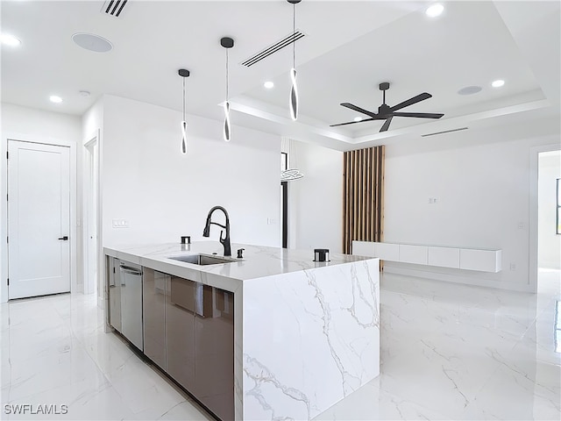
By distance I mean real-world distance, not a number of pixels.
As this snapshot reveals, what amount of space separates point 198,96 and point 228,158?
53.6 inches

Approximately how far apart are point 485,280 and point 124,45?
6255mm

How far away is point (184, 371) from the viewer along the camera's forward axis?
2.05 m

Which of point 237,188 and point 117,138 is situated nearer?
point 117,138

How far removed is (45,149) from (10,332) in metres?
2.71

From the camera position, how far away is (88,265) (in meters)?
5.04

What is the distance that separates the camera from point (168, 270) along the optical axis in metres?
2.18

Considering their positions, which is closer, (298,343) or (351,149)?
(298,343)

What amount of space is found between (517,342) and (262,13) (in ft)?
11.9

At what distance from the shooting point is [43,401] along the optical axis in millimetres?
2070

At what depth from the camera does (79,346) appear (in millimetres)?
2953

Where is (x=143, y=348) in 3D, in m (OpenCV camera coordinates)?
(-1.08, 1.09, 2.56)

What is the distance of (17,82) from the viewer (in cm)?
379

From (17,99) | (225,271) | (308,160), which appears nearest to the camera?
(225,271)

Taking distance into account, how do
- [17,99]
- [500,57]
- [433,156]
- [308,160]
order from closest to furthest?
[500,57] → [17,99] → [433,156] → [308,160]

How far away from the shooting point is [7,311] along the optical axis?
402 centimetres

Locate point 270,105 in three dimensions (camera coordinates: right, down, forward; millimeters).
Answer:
(-162, -1681, 5219)

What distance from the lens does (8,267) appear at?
452 cm

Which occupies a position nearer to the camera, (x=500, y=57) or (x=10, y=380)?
(x=10, y=380)

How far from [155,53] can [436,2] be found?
2.48m

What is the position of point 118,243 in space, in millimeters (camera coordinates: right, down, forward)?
(-2071, 421, 4164)

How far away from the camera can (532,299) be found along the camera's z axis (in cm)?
471

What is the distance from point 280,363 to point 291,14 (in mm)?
2433
